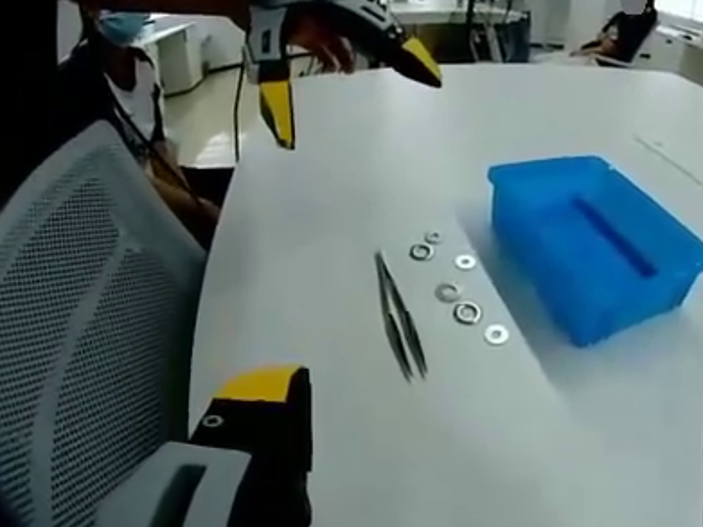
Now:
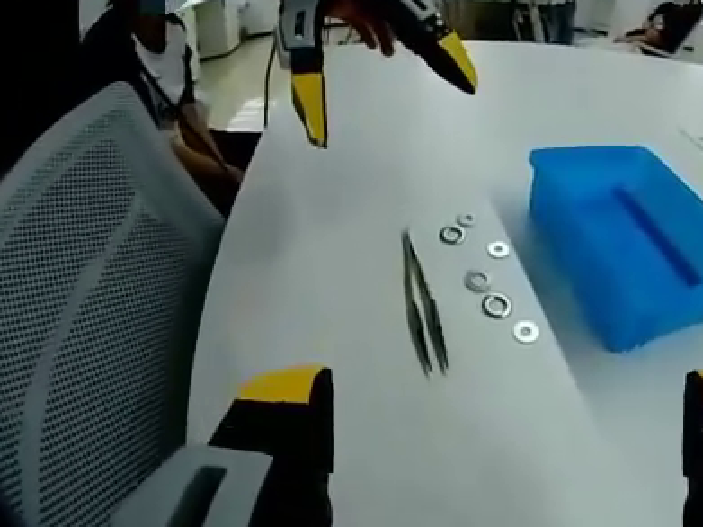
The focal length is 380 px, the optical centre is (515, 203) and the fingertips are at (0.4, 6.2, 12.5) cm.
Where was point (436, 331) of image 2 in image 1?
[413, 340]
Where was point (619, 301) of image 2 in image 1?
[581, 300]
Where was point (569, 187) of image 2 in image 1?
[528, 200]
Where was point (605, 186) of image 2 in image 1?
[562, 196]
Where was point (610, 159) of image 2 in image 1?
[567, 170]
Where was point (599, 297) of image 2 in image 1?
[562, 298]
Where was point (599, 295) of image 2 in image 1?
[562, 296]
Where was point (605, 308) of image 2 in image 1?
[568, 307]
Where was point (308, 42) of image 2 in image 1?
[275, 56]
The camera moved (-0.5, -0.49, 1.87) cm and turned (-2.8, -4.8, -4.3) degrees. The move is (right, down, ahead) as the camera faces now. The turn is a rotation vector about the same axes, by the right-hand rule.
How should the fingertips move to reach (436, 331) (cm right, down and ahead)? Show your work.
In image 1: (413, 340)
Lens distortion: too large to triangulate
Estimated depth ≈ 21.8 cm
Right of the camera ≈ -4.8 cm
Down from the camera ≈ 7.7 cm
Offset = (right, down, depth) - fingertips = (-4.8, 7.7, 21.8) - (0.4, 6.2, 12.5) = (-5.2, 1.5, 9.3) cm
Between the fingers? no
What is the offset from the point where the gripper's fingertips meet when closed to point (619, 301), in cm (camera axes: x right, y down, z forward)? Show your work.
In image 1: (581, 300)
Lens distortion: too large to triangulate
Estimated depth ≈ 20.4 cm
Right of the camera ≈ 5.9 cm
Down from the camera ≈ 5.5 cm
Offset = (right, down, depth) - fingertips = (5.9, 5.5, 20.4) - (0.4, 6.2, 12.5) = (5.5, -0.7, 7.9) cm
Between the fingers? no
